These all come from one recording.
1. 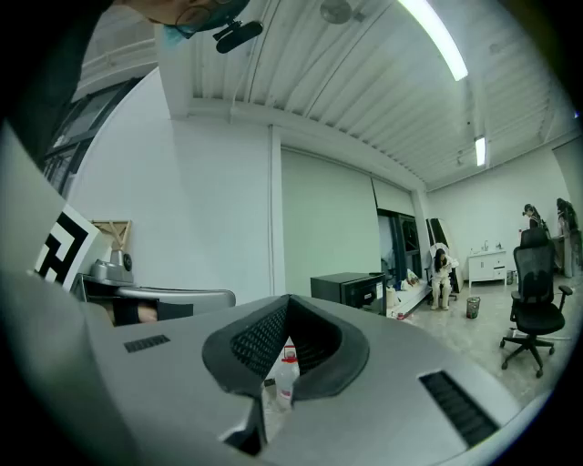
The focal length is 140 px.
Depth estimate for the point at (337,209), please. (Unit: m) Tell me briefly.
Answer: Close to 1.77 m.
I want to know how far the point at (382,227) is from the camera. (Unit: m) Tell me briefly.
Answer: About 2.54 m.
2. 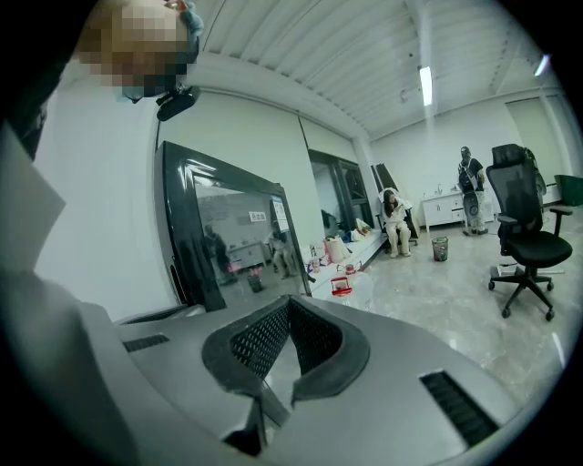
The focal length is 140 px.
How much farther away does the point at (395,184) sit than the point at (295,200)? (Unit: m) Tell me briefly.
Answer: It's 1.05 m deeper.
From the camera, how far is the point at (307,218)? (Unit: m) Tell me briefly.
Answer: Its depth is about 1.61 m.
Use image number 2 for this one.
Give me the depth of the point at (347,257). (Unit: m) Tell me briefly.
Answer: Estimated at 1.54 m.
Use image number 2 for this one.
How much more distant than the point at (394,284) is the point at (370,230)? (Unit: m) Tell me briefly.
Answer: About 1.15 m.
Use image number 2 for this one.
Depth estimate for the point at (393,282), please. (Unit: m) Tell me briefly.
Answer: The point at (393,282) sits about 1.32 m away.
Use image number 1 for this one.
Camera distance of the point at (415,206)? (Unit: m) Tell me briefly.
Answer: Looks like 2.81 m.
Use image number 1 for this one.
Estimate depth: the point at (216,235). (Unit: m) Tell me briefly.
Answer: 1.03 m.
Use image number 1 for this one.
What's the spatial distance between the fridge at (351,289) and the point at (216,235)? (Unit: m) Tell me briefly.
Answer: Roughly 1.04 m.
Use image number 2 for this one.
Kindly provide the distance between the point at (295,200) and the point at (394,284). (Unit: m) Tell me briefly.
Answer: It comes to 1.49 m.
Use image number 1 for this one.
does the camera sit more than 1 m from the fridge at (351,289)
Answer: No
